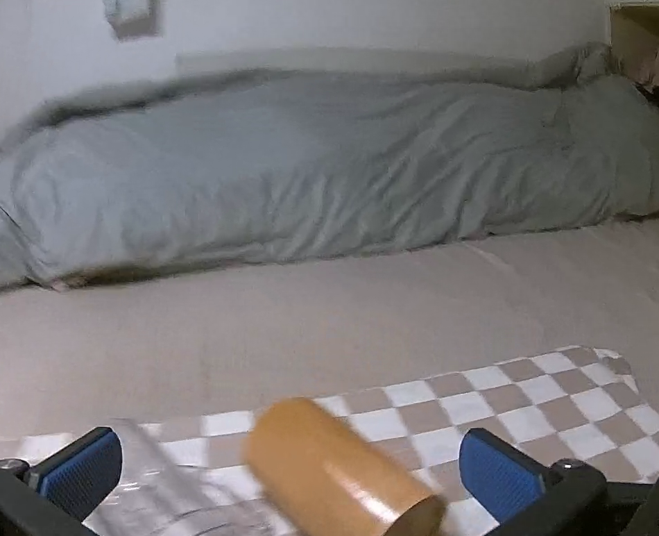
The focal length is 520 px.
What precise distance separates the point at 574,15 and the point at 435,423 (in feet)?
5.238

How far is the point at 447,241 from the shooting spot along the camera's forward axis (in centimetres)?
106.7

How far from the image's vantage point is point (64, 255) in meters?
0.850

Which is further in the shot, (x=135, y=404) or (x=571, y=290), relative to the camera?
(x=571, y=290)

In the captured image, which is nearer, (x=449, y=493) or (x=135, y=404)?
(x=449, y=493)

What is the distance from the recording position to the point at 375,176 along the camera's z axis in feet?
3.460

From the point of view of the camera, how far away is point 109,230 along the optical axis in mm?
872

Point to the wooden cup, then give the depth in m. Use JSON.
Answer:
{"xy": [342, 489], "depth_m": 0.270}

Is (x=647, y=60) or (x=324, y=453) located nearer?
(x=324, y=453)

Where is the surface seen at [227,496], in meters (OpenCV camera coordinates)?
(-0.071, 0.160, 0.335)

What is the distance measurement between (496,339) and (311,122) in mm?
643

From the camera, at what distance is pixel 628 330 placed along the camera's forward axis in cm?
69.7

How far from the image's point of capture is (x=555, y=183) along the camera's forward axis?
3.714 ft

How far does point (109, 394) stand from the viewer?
1.913ft

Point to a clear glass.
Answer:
(182,507)

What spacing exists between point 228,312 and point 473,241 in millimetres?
557

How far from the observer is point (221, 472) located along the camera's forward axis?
35.8cm

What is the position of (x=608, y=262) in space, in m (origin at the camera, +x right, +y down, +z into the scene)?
(0.568, -0.022, 0.949)

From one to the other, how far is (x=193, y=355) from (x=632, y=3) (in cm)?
171.8
